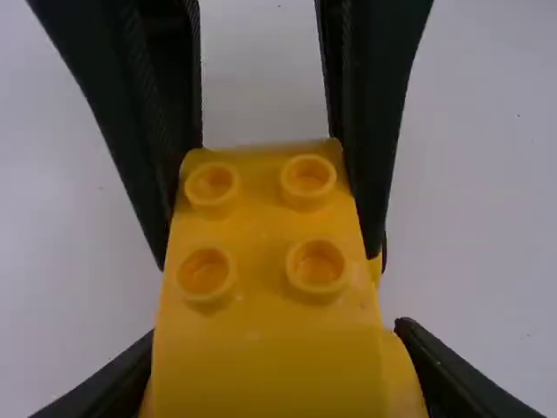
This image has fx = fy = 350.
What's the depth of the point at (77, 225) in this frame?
13.5cm
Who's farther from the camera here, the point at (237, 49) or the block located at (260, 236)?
The point at (237, 49)
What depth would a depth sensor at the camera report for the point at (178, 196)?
7.3cm
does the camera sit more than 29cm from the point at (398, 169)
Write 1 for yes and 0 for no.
0
